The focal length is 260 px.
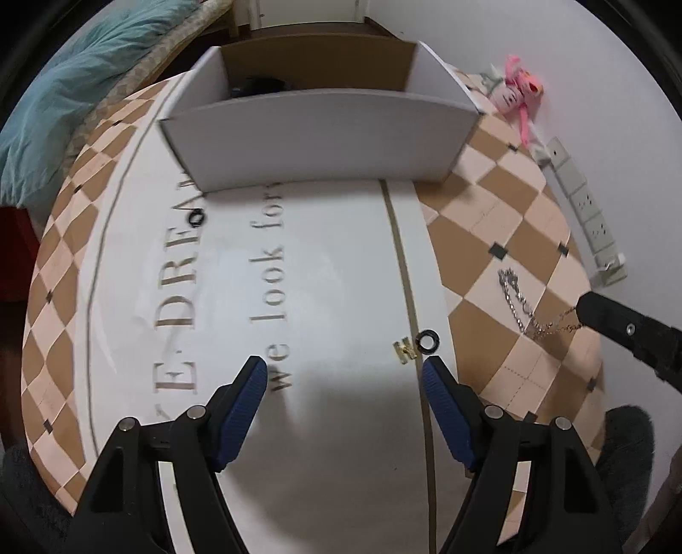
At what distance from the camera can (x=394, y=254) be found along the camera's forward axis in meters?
0.152

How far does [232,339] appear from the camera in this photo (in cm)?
13.0

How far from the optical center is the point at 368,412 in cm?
12.4

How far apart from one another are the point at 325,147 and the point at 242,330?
0.113 meters

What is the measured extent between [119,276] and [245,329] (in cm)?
10.9

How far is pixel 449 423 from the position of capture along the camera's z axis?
3.13 inches

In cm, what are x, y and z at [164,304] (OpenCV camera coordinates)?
(-10.8, 0.9, 13.2)

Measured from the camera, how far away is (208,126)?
0.104 m

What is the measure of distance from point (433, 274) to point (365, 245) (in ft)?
0.145

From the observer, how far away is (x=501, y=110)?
54.2 cm

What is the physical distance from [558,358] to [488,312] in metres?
0.076

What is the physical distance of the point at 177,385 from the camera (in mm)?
119

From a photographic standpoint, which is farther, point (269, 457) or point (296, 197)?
point (296, 197)

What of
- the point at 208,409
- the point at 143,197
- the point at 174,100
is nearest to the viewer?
the point at 208,409

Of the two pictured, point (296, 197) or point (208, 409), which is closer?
point (208, 409)

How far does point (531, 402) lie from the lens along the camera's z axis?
0.128m

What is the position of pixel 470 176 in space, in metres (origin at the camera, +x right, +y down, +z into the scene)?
(0.103, -0.092, 0.179)

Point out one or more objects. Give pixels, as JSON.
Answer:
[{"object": "chain", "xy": [524, 307]}, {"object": "black ring", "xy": [427, 341]}]
